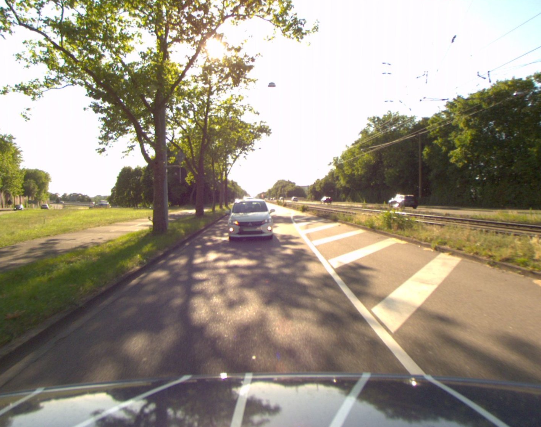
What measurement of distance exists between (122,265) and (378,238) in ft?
29.9

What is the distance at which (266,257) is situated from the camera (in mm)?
9690

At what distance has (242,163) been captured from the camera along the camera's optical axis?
47.0m

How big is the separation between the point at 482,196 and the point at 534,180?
8.02m

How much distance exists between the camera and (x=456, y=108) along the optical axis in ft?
163

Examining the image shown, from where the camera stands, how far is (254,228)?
13504mm

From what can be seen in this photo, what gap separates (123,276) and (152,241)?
18.0 ft

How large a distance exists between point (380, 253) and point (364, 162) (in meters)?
64.3

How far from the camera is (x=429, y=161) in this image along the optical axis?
51.3 meters

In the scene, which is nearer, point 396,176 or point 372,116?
point 396,176

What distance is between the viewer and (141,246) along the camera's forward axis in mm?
10766

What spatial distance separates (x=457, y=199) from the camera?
1875 inches

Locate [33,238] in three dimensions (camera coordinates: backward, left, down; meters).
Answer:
(-14.80, 10.52, 1.11)

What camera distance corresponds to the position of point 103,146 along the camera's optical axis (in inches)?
887

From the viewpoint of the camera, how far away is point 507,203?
129 feet

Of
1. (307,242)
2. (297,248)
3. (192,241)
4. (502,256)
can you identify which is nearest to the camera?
(502,256)

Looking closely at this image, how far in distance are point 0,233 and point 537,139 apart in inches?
1782

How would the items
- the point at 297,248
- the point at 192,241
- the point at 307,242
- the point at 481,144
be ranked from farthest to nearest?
the point at 481,144 > the point at 192,241 > the point at 307,242 > the point at 297,248

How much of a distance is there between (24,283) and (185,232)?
7.16m

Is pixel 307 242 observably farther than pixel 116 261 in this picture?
Yes

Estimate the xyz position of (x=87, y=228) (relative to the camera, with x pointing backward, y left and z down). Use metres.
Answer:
(-20.34, 11.06, 0.87)

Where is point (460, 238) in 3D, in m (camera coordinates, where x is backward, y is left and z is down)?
(-10.34, -5.40, 0.70)

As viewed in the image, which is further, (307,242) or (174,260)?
(307,242)
